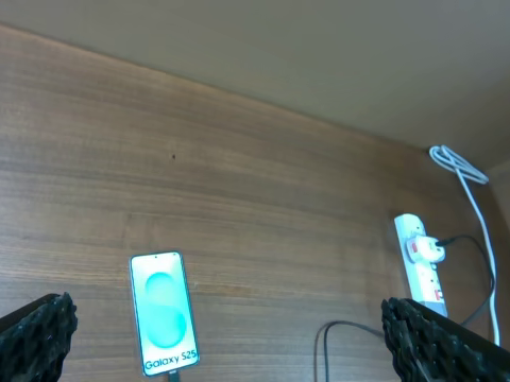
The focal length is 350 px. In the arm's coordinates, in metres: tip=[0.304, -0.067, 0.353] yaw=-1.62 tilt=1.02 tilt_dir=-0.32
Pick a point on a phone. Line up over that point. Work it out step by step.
Phone: at (166, 333)
Spot straight below the gripper: (102, 363)
Error right in the image ≈ 0.068 m
Error up in the image ≈ 0.035 m
Image right, in the arm's axes = (cos(yaw), sin(yaw)) = (cos(-1.62), sin(-1.62)) = (-0.049, -0.999)
Image up, in the arm's axes = (-sin(yaw), cos(yaw)) = (0.999, -0.049)
Move = error right × image right + error up × image up = 0.068 × (-0.049, -0.999) + 0.035 × (0.999, -0.049) = (0.032, -0.070) m
Goal = tip + move = (0.304, -0.067) + (0.032, -0.070) = (0.336, -0.137) m
Distance to move = √(0.032² + (-0.070)²) = 0.077 m
Lined up before moving (within 0.02 m)? 0.077 ≥ 0.02, so no
